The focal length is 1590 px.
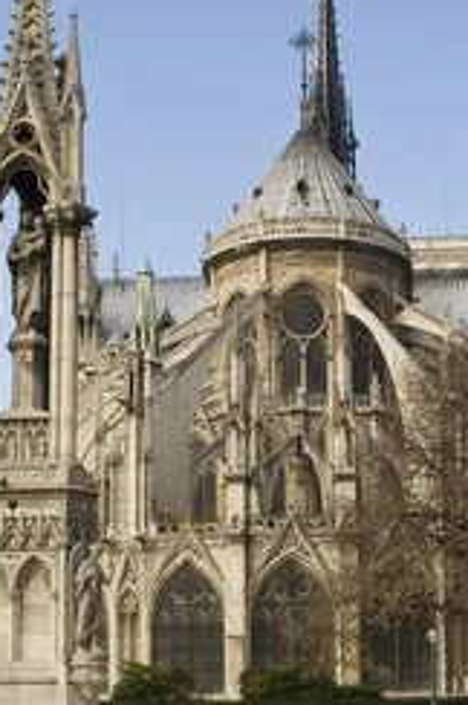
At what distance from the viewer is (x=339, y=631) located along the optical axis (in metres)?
45.0

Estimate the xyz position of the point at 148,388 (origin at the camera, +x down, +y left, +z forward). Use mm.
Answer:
(1348, 3150, 58946)

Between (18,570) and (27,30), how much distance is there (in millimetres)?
7471

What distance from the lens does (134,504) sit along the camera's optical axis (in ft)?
190

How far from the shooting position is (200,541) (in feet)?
184

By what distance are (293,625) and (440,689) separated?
5555 mm

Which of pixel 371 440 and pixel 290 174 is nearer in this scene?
pixel 371 440

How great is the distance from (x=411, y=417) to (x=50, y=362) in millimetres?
25258

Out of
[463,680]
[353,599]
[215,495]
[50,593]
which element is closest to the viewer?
[50,593]

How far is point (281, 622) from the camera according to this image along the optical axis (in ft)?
179

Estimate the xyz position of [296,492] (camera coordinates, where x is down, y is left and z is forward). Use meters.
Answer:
(5.31, -2.36, 60.02)

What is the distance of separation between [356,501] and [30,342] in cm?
2905

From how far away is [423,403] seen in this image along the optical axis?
1733 inches

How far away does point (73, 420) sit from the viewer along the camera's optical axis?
20.4m

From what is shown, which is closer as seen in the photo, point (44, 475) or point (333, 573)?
point (44, 475)

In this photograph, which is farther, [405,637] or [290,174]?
[290,174]

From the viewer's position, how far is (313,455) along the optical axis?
61458 millimetres

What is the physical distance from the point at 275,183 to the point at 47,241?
5185 centimetres

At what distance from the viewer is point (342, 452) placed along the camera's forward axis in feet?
191

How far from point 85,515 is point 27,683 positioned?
227cm

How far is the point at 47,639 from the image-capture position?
1965cm

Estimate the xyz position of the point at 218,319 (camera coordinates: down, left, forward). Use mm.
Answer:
(-1455, 703, 71339)

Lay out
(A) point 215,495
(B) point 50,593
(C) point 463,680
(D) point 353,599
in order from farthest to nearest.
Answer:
1. (A) point 215,495
2. (C) point 463,680
3. (D) point 353,599
4. (B) point 50,593
